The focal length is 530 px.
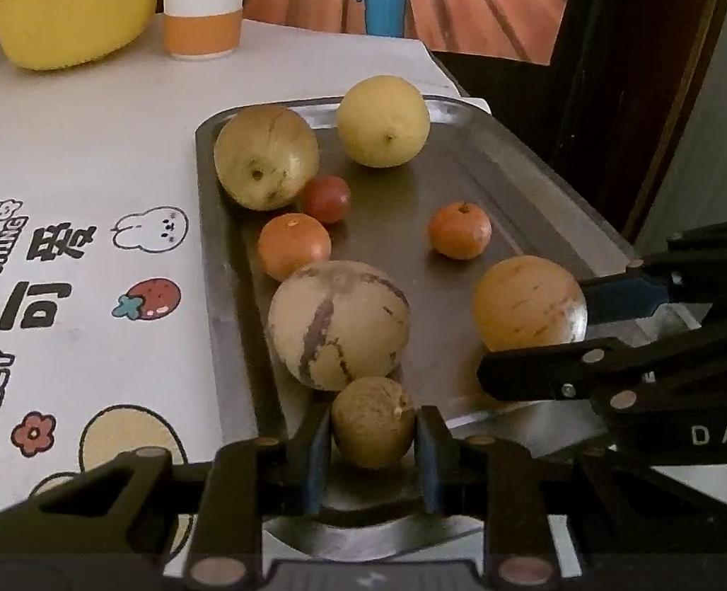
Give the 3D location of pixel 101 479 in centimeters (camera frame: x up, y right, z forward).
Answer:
(-3.3, -4.7, 8.2)

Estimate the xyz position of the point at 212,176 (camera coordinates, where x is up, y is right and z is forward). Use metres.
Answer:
(0.065, -0.083, 0.273)

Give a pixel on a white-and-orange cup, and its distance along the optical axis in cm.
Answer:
(202, 6), 41.6 cm

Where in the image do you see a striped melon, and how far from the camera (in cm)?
[338,325], 16.9 cm

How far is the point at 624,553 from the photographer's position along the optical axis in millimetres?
58

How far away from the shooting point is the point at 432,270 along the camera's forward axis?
0.251 meters

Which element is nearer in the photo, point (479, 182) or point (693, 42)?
point (479, 182)

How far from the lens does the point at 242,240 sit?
0.250 metres

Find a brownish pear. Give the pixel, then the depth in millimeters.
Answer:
(266, 158), 244 millimeters

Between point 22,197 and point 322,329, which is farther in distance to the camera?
point 22,197

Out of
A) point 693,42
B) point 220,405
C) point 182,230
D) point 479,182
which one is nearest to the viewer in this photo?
point 220,405

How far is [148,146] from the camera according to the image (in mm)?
321

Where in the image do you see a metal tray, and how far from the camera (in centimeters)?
(510, 197), 30.5 centimeters

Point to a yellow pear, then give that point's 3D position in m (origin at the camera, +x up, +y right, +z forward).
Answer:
(382, 121), at (0.097, 0.011, 0.283)

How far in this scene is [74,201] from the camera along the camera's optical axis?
26.6 centimetres

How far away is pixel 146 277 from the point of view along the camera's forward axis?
0.228 m

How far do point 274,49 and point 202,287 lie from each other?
36.3 centimetres

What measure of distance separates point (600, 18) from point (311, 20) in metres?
0.531

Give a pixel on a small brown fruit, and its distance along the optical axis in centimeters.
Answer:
(372,422), 14.1 centimeters

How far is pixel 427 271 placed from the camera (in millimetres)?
250

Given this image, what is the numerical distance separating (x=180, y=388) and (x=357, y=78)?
0.352m

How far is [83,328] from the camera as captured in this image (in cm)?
20.0

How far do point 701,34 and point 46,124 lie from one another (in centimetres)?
88.3
